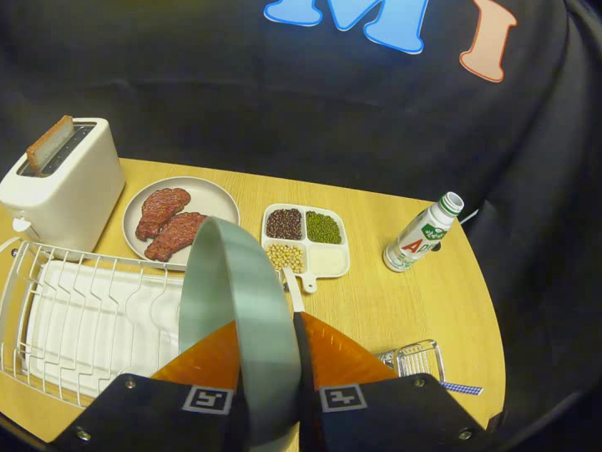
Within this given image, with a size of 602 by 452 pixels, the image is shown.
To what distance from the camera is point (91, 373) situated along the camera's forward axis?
21.9 cm

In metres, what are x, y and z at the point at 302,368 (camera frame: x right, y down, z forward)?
(0.002, 0.063, 0.092)

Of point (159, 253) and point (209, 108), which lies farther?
point (209, 108)

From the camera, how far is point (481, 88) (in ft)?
1.66

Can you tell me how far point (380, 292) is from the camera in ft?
1.51

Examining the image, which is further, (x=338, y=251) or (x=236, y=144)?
(x=236, y=144)

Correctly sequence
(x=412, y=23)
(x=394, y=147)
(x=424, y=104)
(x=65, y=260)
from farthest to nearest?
1. (x=394, y=147)
2. (x=424, y=104)
3. (x=412, y=23)
4. (x=65, y=260)

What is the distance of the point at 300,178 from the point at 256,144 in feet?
0.53

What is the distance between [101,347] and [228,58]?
58.3 cm

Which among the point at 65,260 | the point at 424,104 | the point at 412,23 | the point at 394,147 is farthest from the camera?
the point at 394,147

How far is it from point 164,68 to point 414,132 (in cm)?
59.9

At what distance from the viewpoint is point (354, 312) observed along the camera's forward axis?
0.42 m

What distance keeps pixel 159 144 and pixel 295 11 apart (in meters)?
0.44

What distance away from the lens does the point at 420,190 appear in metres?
0.79

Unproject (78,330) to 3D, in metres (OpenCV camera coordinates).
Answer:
(-0.294, 0.171, 0.250)

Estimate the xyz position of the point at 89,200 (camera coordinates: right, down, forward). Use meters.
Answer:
(-0.301, -0.038, 0.305)

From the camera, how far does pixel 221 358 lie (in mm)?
93

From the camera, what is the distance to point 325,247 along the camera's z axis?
0.47 metres

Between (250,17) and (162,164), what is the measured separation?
14.98 inches

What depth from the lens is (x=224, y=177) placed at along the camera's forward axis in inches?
21.12

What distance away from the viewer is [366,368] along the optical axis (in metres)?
0.09

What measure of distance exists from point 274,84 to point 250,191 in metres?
0.25

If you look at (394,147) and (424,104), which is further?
(394,147)
